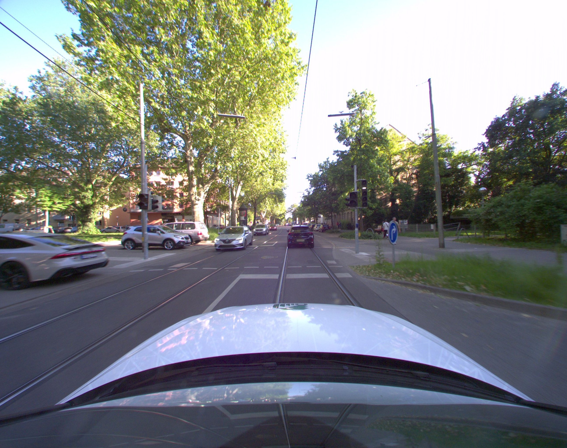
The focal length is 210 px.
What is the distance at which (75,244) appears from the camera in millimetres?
6214

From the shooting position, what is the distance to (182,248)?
571 inches

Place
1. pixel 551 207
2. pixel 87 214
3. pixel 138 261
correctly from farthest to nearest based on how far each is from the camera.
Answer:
pixel 87 214
pixel 551 207
pixel 138 261

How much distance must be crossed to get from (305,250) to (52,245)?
31.5ft

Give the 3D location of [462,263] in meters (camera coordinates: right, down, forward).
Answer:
(4.38, 1.01, 5.32)

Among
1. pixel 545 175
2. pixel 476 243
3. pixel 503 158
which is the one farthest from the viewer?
pixel 503 158

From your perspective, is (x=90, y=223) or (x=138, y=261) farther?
(x=90, y=223)

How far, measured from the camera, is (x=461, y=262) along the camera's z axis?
533cm

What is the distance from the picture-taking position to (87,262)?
20.3 feet

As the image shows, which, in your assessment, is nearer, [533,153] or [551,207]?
[551,207]

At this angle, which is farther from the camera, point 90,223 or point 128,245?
point 90,223

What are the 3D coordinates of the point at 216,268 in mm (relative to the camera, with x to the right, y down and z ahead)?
(-2513, 1576, 7466)

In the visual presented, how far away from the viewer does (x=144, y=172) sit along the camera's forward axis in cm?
1233

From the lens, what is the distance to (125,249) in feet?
43.7

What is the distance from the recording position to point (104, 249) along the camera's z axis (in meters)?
7.00

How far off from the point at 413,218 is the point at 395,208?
17.0 feet

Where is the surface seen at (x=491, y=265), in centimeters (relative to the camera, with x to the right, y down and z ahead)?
(452, 93, 470)

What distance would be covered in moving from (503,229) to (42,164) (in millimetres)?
55054

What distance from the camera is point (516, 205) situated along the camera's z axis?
11.6m

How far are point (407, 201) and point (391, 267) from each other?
2633cm

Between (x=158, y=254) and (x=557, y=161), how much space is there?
37.9 meters

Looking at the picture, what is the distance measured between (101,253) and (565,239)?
19.0m

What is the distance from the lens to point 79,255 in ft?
19.9
